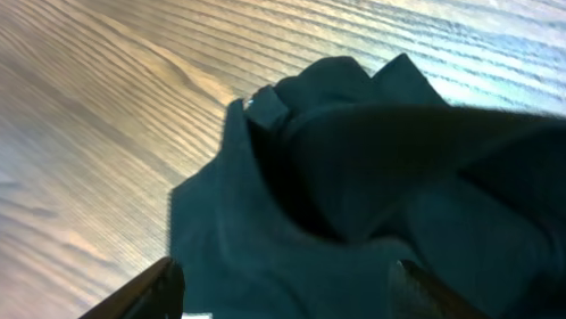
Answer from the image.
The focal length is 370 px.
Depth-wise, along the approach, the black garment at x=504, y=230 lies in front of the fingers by 2.9 inches.
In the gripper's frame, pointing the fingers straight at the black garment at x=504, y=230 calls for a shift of 4.2 inches right and 1.7 inches down.
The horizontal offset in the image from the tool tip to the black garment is 4.2 inches right.
